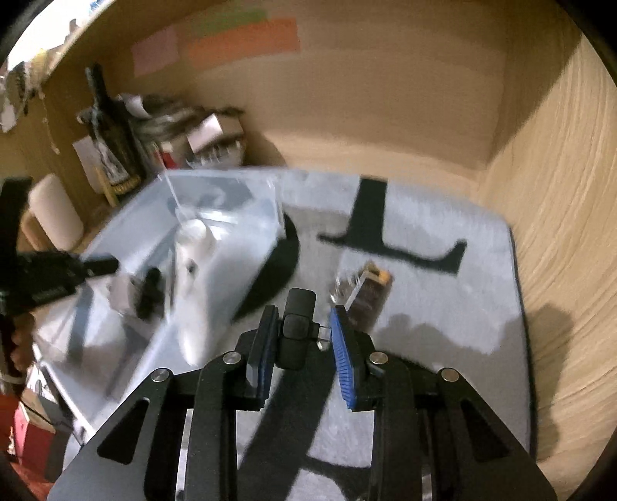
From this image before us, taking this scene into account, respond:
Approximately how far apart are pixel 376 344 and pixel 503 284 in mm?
154

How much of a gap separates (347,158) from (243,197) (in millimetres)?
205

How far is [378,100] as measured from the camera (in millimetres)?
267

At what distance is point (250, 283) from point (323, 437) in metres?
0.144

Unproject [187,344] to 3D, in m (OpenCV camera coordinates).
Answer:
(-0.087, 0.065, 0.156)

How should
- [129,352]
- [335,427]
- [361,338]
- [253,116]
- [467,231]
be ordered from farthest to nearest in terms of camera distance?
[253,116] > [467,231] > [129,352] > [335,427] > [361,338]

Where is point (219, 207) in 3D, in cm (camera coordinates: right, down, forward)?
(-9.4, -5.7, 25.4)

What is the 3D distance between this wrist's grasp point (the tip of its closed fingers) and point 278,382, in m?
0.061

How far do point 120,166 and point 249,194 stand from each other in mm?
246

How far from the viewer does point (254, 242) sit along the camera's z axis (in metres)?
0.248

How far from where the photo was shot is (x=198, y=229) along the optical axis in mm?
213

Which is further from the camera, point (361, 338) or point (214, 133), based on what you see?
point (214, 133)

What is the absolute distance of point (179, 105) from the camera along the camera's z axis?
0.328 metres

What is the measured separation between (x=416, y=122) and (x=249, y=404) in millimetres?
365

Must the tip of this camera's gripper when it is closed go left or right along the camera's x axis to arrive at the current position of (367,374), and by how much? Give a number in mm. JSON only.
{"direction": "right", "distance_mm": 22}

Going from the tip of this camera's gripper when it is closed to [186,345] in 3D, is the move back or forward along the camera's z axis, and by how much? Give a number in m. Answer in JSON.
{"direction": "forward", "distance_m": 0.026}

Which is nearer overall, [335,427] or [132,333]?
[335,427]

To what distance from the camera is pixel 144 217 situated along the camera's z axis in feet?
0.731

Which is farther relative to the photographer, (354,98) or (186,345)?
(354,98)

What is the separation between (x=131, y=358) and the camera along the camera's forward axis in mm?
158

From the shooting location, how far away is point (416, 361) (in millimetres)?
155

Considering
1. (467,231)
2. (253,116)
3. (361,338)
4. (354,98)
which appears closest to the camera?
(361,338)

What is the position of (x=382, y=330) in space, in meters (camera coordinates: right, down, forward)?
(0.064, 0.058, 0.177)

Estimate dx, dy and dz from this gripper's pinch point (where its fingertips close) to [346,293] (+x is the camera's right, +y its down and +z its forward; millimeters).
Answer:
(36, -7, 70)

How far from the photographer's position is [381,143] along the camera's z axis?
316 mm

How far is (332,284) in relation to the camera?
209 millimetres

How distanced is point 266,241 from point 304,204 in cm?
7.3
